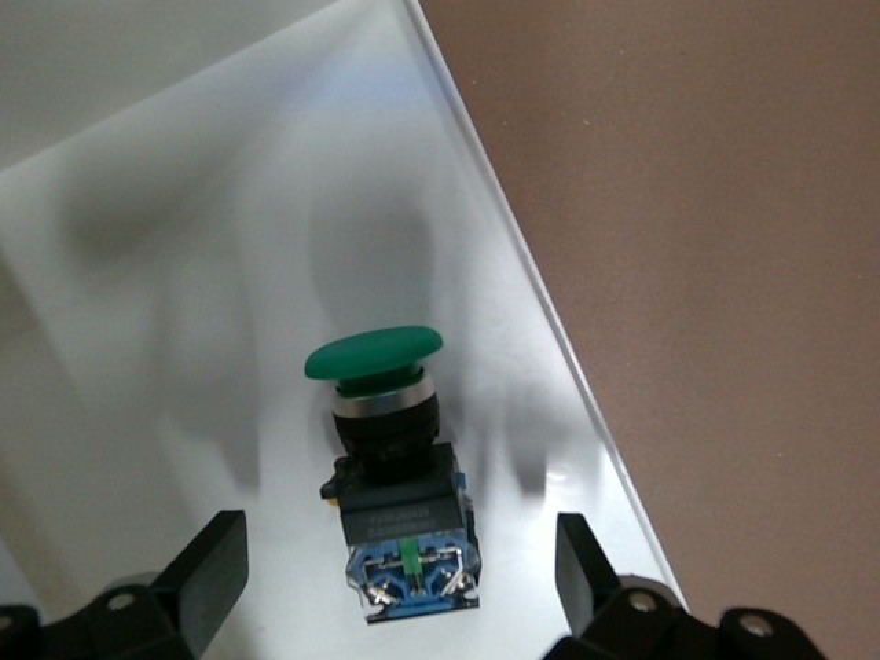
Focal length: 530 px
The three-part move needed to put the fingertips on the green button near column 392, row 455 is 0.3 centimetres to the left, 2.9 centimetres up and 1.8 centimetres back.
